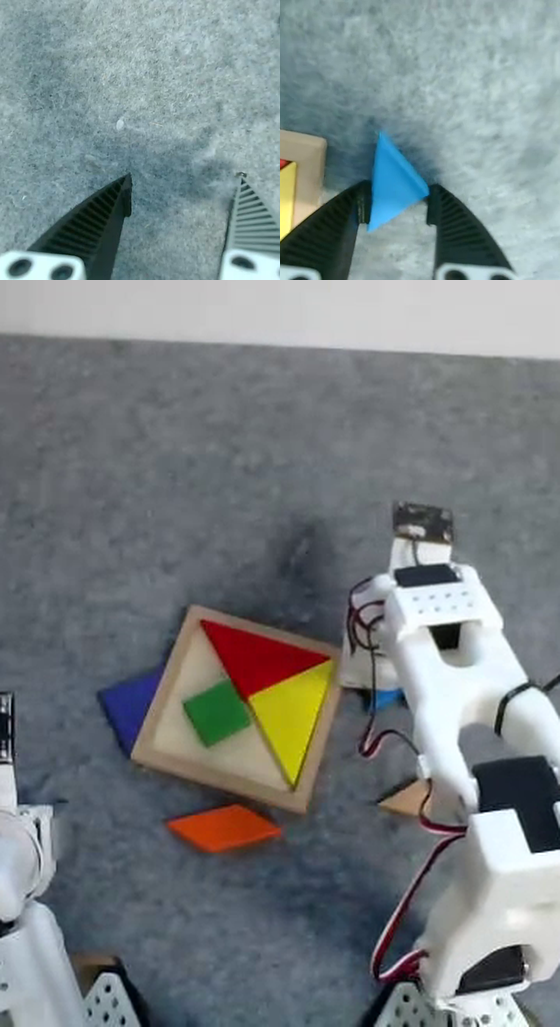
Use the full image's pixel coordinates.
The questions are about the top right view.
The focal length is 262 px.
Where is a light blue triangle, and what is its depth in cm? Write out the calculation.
Pixel: (392, 174)
Edge pixels: (371, 181), (427, 187)
Apparent size = √((427 - 371)² + (187 - 181)²) = 56 px
Real size ≈ 2.5 cm
Depth = focal length · real size / apparent size = 262 · 2.5 / 56 = 11.7 cm
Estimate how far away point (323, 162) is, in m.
0.11
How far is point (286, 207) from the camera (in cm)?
11.5
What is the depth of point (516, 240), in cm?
12.8
